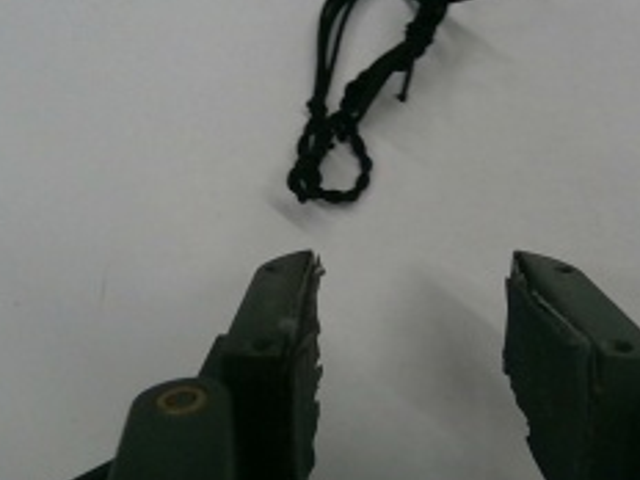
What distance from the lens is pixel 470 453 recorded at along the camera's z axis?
0.392ft

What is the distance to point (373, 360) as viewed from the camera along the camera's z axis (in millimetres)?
128

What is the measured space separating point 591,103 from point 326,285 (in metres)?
0.076

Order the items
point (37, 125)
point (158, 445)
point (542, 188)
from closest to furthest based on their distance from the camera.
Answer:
1. point (158, 445)
2. point (542, 188)
3. point (37, 125)

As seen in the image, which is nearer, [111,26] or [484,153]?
[484,153]

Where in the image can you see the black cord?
(373, 73)

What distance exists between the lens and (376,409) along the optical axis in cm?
12.5

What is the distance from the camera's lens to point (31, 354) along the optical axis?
14.0cm

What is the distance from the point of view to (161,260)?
0.465ft

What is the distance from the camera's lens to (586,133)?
0.447ft

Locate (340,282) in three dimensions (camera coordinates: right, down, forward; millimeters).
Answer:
(5, 10, 134)

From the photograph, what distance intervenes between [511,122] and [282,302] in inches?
3.27

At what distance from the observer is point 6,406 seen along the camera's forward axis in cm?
13.7

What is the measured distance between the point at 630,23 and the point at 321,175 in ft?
0.276

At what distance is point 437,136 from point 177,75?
6.7 centimetres

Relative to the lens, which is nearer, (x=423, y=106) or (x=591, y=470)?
(x=591, y=470)

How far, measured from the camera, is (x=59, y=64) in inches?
6.38

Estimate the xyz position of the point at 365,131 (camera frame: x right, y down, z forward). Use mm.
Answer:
(11, -26, 144)
